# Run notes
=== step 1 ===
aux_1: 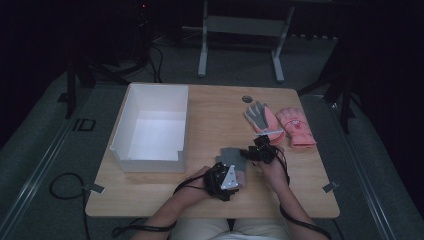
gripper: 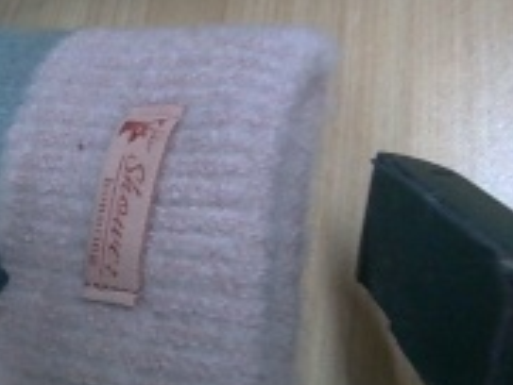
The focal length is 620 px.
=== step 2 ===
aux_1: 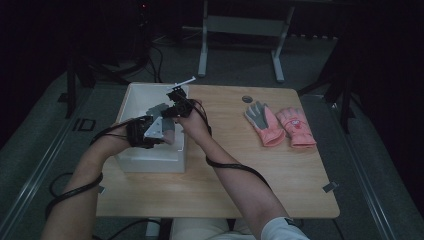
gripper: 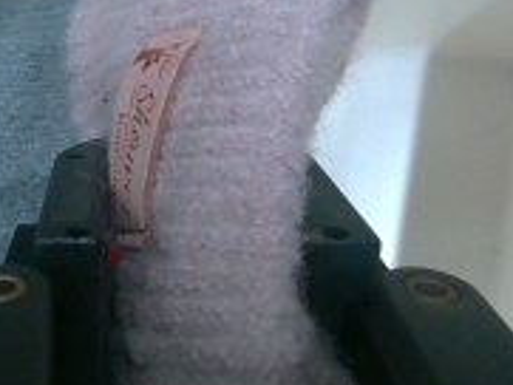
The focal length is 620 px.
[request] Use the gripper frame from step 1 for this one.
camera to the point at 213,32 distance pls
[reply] 139 mm
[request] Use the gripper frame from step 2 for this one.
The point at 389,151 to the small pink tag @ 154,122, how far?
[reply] 140 mm
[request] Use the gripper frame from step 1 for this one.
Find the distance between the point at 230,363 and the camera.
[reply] 95 mm
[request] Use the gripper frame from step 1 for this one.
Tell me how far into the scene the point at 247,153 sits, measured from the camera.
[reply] 113 mm
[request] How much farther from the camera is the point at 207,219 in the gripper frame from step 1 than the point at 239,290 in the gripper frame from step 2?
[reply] 34 mm
